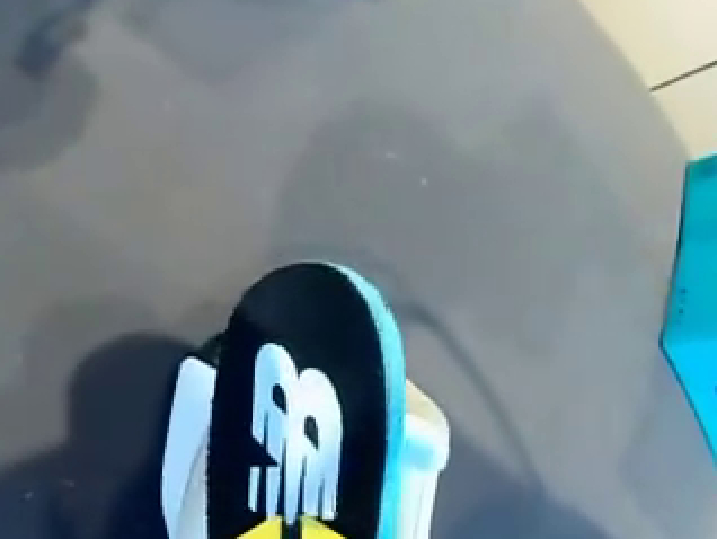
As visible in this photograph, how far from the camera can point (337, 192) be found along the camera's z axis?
0.259 metres

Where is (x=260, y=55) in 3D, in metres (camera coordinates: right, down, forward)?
(-0.053, -0.128, 0.257)

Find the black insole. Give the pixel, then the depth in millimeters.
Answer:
(305, 425), 103 millimeters

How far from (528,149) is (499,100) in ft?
0.144

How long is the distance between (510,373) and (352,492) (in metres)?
0.228

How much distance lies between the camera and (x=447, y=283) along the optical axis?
0.282 metres

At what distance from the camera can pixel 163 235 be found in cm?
21.1

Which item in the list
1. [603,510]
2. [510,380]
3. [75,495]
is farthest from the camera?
[603,510]

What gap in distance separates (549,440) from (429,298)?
14.2cm

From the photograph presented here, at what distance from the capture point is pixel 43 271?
182 millimetres

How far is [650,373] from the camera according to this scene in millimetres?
386

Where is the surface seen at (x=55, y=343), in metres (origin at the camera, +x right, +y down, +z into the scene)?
(-0.134, 0.029, 0.178)

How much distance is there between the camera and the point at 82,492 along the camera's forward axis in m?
0.168

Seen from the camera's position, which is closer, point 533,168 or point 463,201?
point 463,201

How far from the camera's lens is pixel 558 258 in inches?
13.34

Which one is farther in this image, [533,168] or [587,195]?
[587,195]

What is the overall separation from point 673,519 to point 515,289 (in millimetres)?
368

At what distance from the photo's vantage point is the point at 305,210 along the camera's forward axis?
0.248 metres
